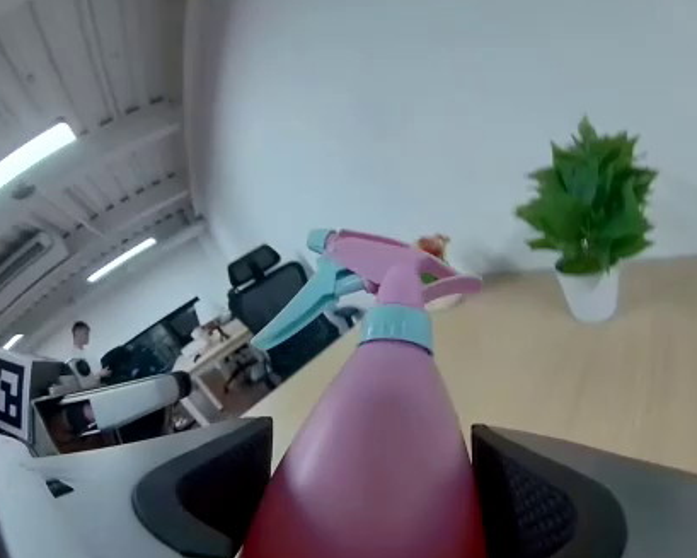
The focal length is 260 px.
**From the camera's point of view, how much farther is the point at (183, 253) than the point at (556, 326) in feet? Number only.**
17.0

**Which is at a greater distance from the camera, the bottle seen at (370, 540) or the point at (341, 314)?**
point at (341, 314)

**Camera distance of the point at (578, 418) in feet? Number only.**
0.9

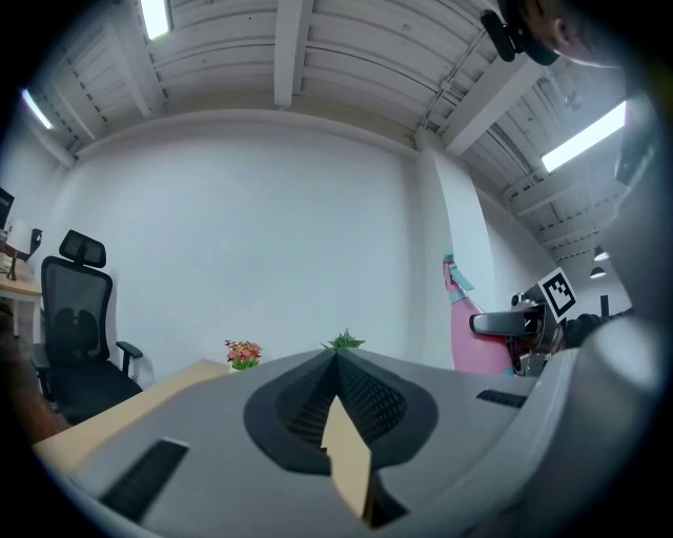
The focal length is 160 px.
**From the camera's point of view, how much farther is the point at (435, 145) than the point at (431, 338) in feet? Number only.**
0.9

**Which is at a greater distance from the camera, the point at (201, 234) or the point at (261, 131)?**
point at (261, 131)

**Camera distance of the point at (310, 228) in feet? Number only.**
3.7

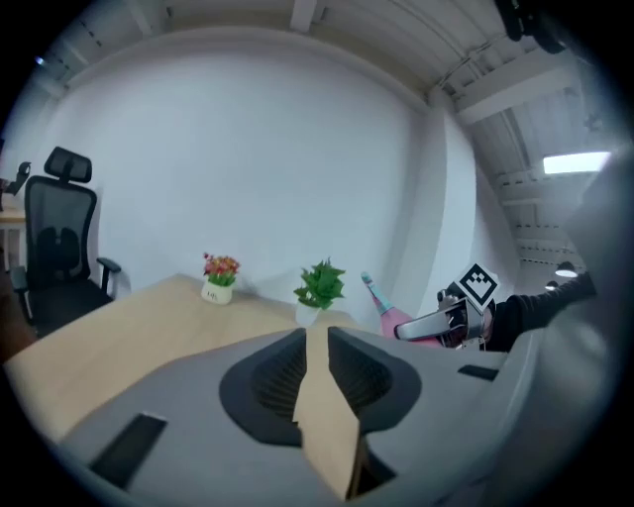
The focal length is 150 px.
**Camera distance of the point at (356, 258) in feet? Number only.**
3.5

